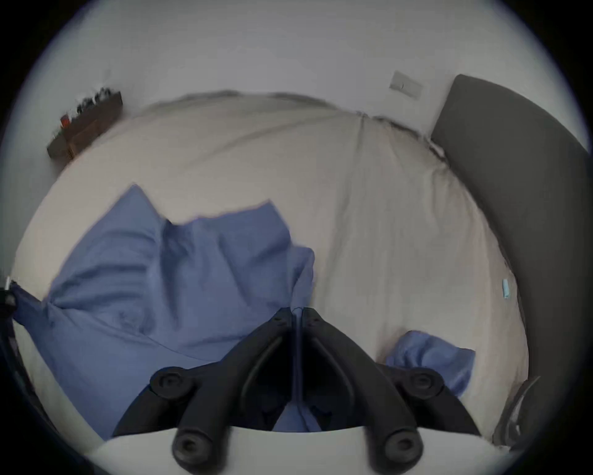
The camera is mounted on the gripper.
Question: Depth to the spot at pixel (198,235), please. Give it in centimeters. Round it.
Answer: 19 centimeters

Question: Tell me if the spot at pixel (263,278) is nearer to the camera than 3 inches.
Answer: No

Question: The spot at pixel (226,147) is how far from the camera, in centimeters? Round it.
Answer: 34 centimeters

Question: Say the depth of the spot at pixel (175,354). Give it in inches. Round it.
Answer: 5 inches

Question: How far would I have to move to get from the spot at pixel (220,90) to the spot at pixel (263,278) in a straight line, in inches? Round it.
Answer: 44 inches

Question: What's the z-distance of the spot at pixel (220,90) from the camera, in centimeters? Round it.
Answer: 72 centimeters

